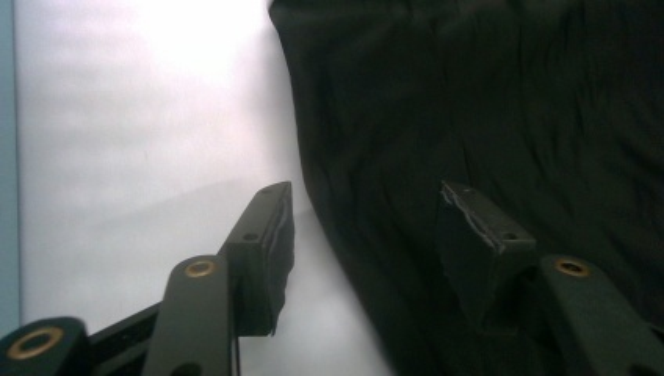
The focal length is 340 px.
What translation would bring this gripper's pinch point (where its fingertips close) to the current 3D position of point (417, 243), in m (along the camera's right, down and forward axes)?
(0.020, 0.012, 0.007)

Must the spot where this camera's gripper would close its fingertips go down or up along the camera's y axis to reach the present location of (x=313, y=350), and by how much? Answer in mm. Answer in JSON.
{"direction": "down", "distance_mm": 46}

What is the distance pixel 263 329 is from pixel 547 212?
140mm

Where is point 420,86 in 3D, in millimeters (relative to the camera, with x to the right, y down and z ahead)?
(42, -48, 161)

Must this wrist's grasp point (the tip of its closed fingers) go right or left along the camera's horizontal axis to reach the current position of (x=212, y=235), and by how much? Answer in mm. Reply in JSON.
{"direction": "left", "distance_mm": 49}

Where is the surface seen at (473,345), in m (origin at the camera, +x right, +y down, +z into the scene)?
(0.046, 0.051, 0.111)

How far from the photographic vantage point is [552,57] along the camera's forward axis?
189mm

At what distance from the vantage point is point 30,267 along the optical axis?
3.91 inches

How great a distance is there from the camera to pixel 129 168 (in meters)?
0.116

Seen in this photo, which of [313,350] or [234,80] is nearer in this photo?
[313,350]

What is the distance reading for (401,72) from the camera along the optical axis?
0.159m

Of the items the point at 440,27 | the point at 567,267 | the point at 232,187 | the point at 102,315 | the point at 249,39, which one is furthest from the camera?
the point at 440,27

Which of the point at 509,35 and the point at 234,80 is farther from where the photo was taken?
the point at 509,35

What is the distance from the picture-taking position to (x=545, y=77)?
18.4 centimetres

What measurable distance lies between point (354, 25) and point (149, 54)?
0.290ft

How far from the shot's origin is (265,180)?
0.124 meters

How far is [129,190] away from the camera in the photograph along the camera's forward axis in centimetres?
11.3

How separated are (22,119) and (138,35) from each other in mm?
52

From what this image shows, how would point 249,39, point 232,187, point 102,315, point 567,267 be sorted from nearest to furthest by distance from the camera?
point 567,267 → point 102,315 → point 232,187 → point 249,39

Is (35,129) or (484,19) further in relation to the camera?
(484,19)

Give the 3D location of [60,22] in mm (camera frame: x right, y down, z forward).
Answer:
(-107, -65, 133)

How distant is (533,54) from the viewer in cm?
18.6

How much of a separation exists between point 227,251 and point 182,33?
11.3 cm

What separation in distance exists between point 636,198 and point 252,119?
7.33 inches

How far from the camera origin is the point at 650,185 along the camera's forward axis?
16.9cm

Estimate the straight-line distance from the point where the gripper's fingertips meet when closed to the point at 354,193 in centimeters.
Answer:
1.2

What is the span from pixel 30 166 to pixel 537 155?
20.8 cm
